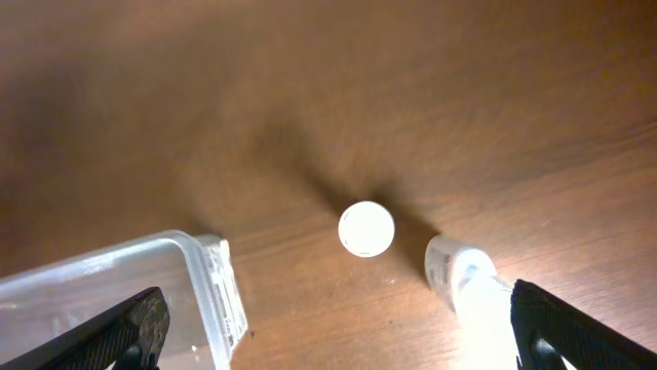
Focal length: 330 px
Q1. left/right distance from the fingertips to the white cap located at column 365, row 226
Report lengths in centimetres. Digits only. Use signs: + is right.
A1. 2.5

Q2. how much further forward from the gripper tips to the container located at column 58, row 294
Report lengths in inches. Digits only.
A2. 8.0

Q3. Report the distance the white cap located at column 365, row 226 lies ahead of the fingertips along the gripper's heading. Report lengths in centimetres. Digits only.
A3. 10.9

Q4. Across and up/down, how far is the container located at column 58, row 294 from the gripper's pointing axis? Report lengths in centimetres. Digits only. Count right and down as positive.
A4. (-29.4, 18.9)

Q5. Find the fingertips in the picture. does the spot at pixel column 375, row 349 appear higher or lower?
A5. lower

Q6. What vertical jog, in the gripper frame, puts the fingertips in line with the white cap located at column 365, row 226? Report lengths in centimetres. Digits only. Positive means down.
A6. 4.1

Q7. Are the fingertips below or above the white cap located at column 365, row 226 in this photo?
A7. below

